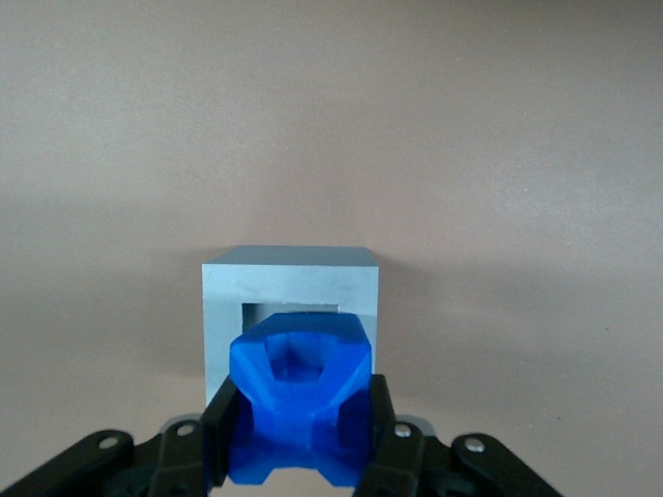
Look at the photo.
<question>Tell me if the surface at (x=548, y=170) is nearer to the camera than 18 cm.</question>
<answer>No</answer>
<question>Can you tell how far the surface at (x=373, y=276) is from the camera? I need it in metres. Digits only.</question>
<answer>0.196</answer>
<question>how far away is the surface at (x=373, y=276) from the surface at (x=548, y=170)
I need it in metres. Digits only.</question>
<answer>0.164</answer>
